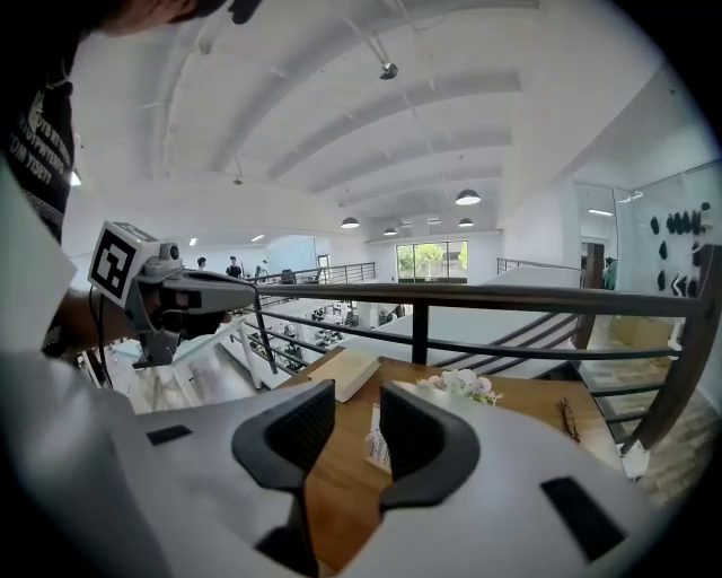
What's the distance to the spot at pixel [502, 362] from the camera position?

157.9 cm

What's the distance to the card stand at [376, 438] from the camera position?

28.3 cm

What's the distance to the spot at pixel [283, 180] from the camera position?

397.7 cm

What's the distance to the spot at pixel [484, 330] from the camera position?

166.4 cm

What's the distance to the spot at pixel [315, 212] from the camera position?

501.2 cm

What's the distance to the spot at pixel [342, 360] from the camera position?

59.2 cm

